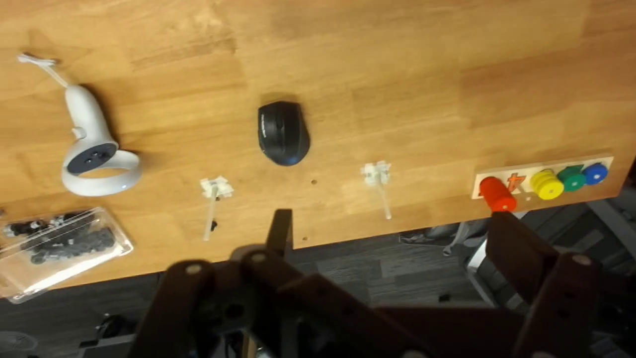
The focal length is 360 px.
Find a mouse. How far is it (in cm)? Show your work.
Location: (283, 134)
Edge pixels: (273, 102), (291, 165)
Size in the image = sqrt((291 - 273)^2 + (165 - 102)^2) = 66 px
Real size: about 9.2 cm
Distance = focal length * real size / size in the image = 360 * 9.2 / 66 = 50.2 cm
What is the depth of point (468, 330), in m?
0.09
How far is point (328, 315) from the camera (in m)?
0.08
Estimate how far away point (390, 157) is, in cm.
55.6
